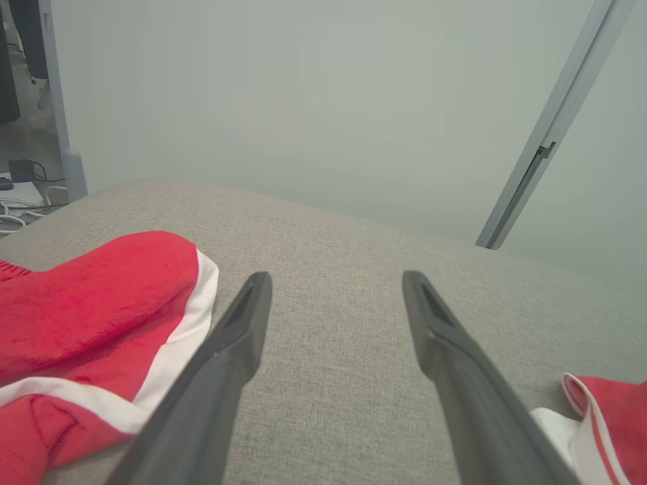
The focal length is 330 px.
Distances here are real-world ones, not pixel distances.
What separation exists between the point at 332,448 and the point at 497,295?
0.788 ft

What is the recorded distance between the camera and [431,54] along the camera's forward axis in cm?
60.4

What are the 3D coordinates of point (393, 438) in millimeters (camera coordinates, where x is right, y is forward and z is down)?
(41, 195, 115)

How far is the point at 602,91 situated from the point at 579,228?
0.995 ft

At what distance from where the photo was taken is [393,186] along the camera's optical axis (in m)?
0.74

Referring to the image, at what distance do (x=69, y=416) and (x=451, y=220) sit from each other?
0.74 meters

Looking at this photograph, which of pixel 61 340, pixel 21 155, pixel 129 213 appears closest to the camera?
pixel 61 340

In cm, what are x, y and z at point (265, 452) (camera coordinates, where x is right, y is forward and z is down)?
(-3.0, 18.1, 11.2)

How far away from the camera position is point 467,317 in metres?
0.29

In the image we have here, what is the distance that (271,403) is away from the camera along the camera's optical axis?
0.663 ft

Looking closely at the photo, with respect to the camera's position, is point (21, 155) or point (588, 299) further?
point (21, 155)

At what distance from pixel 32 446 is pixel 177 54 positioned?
0.70 metres

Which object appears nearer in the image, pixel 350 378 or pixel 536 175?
pixel 350 378

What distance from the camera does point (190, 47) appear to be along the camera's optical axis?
647mm

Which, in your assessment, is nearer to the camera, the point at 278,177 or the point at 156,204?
the point at 156,204

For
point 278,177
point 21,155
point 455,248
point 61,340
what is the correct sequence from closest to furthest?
1. point 61,340
2. point 455,248
3. point 278,177
4. point 21,155

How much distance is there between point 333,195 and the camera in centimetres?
76.5

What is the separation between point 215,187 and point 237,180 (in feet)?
0.98

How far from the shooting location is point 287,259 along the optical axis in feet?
1.07

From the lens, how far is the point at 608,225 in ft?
2.36

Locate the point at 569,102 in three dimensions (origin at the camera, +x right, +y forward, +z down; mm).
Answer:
(486, 618, -276)

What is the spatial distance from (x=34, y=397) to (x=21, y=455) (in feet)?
0.08

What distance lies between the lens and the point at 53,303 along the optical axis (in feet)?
0.63
